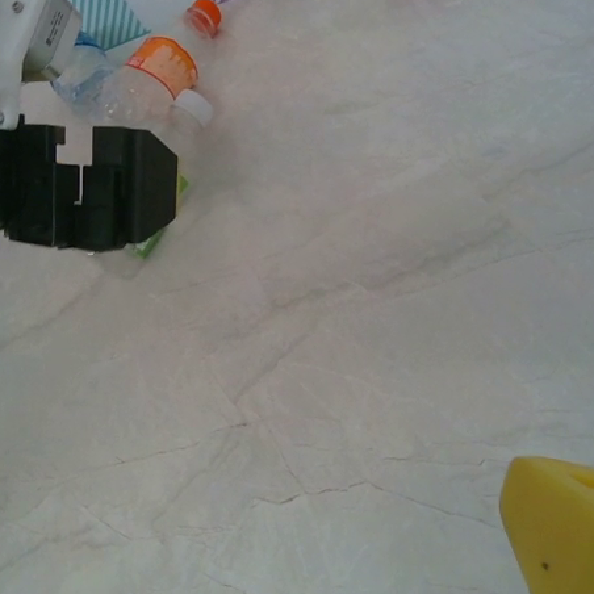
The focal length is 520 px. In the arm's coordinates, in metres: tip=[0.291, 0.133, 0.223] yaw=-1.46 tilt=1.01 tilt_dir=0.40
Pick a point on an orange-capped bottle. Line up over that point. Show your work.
Orange-capped bottle: pixel (155, 74)
Spot straight below the gripper: (417, 535)
Offset right in the picture ≈ -0.149 m
Offset up in the picture ≈ 0.360 m
Picture right, in the arm's axes = (cos(yaw), sin(yaw)) = (cos(-1.46), sin(-1.46)) = (0.111, -0.994)
Picture up, in the arm's axes = (-sin(yaw), cos(yaw)) = (0.994, 0.111)
Move = offset right × picture right + offset up × picture up = -0.149 × (0.111, -0.994) + 0.360 × (0.994, 0.111) = (0.341, 0.188) m
Goal = tip + move = (0.291, 0.133) + (0.341, 0.188) = (0.632, 0.321) m
Length of the move = √(0.341² + 0.188²) = 0.389 m
Already lined up (within 0.02 m)? 0.389 ≥ 0.02, so no
